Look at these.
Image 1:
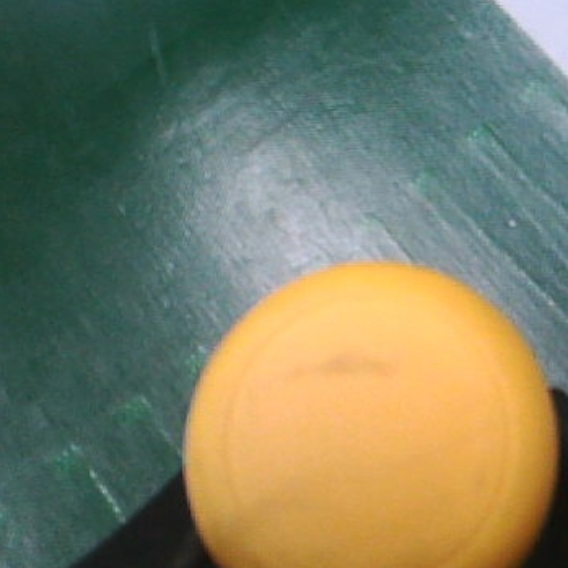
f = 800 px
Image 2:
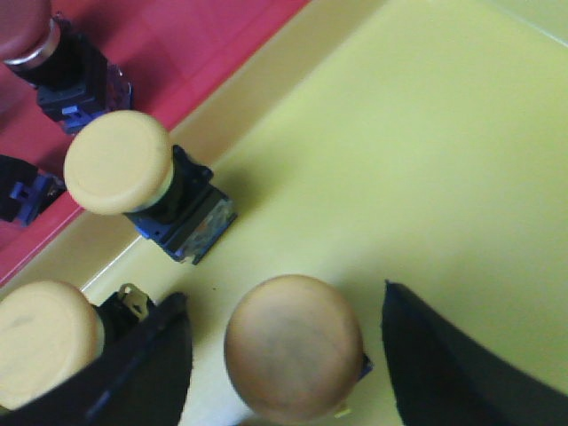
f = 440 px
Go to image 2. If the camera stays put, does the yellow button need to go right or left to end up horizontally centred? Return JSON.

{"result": "right"}

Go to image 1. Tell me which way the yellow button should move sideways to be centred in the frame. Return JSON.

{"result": "left"}

